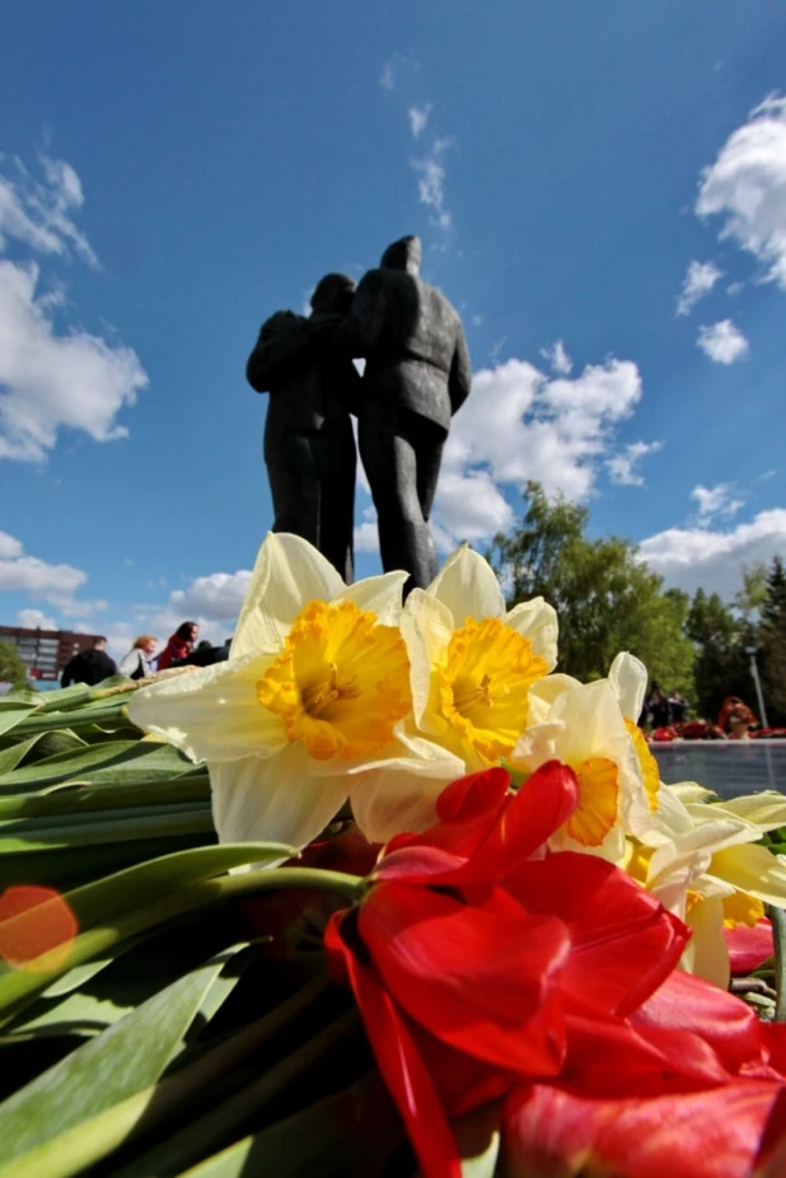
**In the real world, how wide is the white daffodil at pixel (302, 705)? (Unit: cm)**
9.6 centimetres.

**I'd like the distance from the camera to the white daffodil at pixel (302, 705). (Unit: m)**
0.255 metres.

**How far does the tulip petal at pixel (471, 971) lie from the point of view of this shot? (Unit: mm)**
226 millimetres.

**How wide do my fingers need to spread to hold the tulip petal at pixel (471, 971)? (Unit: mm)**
40 millimetres.

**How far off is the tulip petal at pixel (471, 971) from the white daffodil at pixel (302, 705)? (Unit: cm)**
8.7 centimetres.

